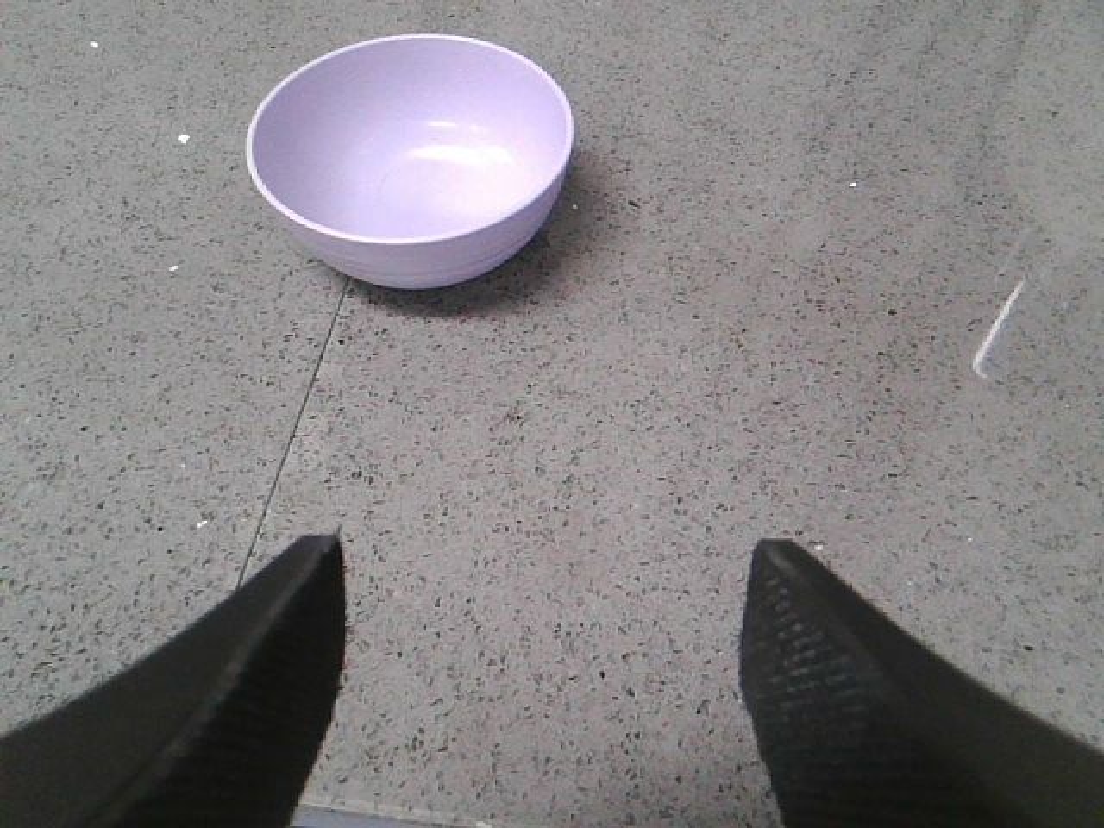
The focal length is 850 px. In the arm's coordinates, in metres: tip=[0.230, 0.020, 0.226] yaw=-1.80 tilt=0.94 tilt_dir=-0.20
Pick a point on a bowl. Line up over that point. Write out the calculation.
Bowl: pixel (411, 154)
Where the gripper would land: (565, 784)
Error right in the picture ≈ -0.071 m
Error up in the picture ≈ 0.272 m
Picture right, in the arm's axes = (cos(yaw), sin(yaw)) = (cos(-1.80), sin(-1.80)) = (-0.227, -0.974)
Picture up, in the arm's axes = (-sin(yaw), cos(yaw)) = (0.974, -0.227)
Move = error right * picture right + error up * picture up = -0.071 * (-0.227, -0.974) + 0.272 * (0.974, -0.227) = (0.281, 0.007) m
New position = tip + move = (0.230, 0.020) + (0.281, 0.007) = (0.511, 0.027) m
Distance to move = sqrt(0.281^2 + 0.007^2) = 0.281 m
Lined up already (within 0.02 m)? 0.281 >= 0.02, so no
